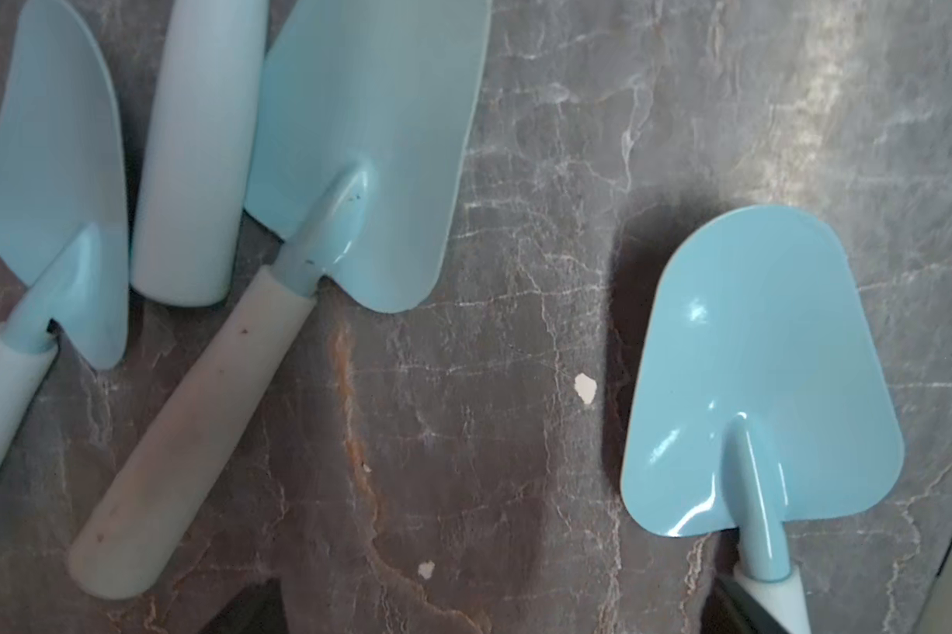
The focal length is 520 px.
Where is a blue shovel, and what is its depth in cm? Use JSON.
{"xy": [766, 438], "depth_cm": 14.7}
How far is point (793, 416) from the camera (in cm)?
14.3
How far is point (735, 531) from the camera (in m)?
0.159
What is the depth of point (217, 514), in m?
0.181
